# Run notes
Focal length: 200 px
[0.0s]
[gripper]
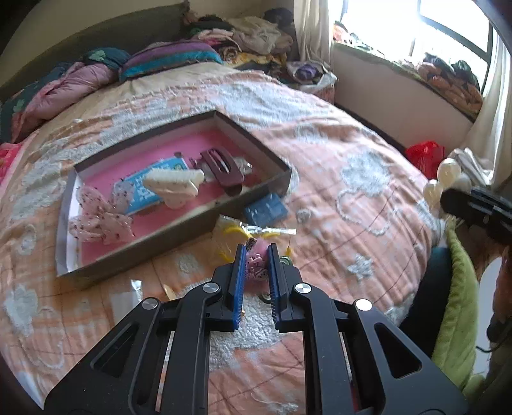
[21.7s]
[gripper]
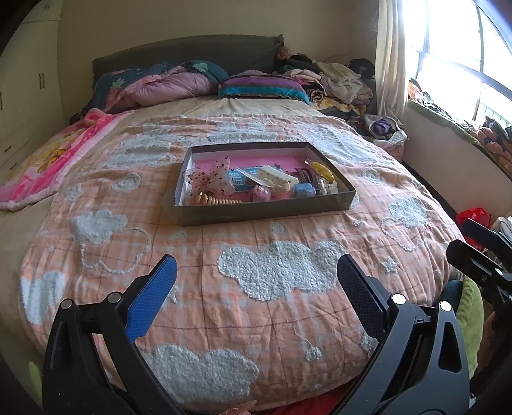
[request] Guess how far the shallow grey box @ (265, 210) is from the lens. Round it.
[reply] Depth: 30 centimetres.
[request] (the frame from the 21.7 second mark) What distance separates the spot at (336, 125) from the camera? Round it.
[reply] It's about 77 centimetres away.
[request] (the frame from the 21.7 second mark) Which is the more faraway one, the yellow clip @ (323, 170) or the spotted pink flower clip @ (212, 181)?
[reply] The yellow clip.
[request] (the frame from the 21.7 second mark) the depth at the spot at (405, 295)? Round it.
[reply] Close to 21 centimetres.
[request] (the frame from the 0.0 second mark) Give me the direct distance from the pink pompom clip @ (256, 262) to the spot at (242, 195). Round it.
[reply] I get 9 centimetres.
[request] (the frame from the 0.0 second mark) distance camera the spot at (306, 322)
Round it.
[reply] That's 6 centimetres.
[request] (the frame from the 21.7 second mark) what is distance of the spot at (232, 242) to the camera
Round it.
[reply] Its depth is about 27 centimetres.
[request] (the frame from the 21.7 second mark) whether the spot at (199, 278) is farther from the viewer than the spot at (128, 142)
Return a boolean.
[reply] False
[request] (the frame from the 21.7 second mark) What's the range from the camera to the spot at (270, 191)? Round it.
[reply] The spot at (270, 191) sits about 34 centimetres away.
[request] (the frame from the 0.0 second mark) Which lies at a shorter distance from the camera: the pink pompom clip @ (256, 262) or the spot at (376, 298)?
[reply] That would be the pink pompom clip @ (256, 262).
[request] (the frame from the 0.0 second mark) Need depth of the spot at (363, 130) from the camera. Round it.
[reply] That's 40 centimetres.
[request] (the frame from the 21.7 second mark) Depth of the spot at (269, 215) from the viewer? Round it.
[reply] It's about 30 centimetres away.
